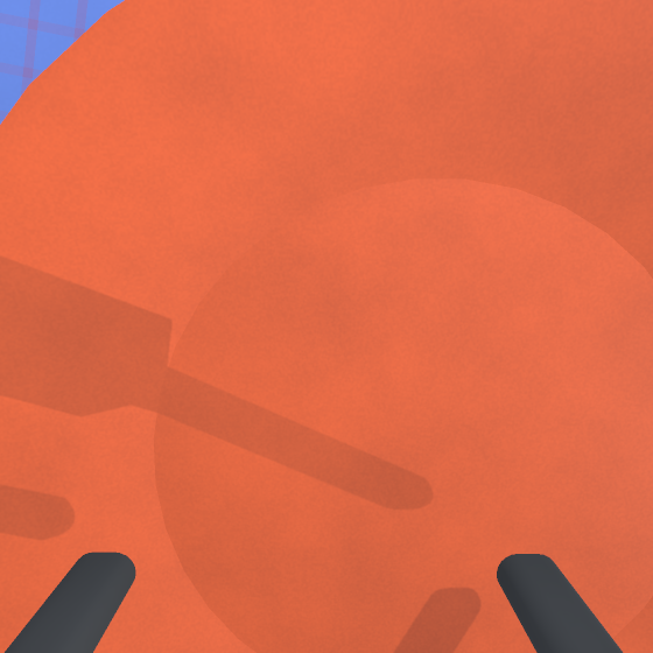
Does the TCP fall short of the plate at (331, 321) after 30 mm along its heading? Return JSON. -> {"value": false}
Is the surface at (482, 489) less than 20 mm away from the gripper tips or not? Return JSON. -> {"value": false}
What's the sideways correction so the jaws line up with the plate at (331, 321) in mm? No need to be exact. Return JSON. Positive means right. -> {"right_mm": 3}
